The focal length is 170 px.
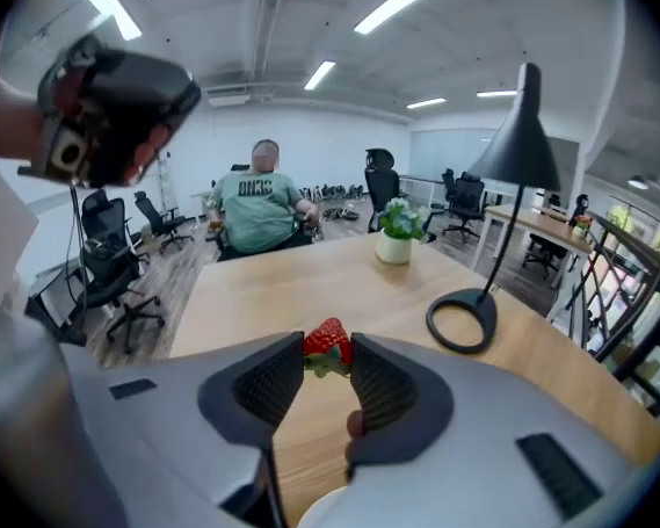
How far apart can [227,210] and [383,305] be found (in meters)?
1.062

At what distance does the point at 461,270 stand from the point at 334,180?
16.693 ft

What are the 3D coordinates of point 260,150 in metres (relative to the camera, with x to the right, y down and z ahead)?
(-0.483, -0.777, 1.015)

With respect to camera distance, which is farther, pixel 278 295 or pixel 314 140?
pixel 314 140

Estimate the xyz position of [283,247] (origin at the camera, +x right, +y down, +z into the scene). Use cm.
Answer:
(-28.5, -9.8, 104.9)

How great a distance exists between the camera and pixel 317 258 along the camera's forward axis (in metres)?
0.557

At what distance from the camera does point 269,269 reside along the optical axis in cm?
50.6

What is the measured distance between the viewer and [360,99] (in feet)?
12.120

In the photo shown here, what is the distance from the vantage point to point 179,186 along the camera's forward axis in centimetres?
336.5

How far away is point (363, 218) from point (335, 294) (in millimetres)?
3173

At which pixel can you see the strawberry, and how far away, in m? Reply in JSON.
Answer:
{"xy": [328, 335], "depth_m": 0.113}

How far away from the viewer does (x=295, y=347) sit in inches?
4.02

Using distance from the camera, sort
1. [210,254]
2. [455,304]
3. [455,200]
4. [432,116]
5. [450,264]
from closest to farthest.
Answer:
1. [455,304]
2. [450,264]
3. [210,254]
4. [455,200]
5. [432,116]

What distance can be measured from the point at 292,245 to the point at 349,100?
512.6 cm

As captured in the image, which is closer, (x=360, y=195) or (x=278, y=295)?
(x=278, y=295)

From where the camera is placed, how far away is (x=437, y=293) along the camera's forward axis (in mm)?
397

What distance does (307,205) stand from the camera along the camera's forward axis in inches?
43.72

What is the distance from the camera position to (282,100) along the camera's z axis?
10.575ft
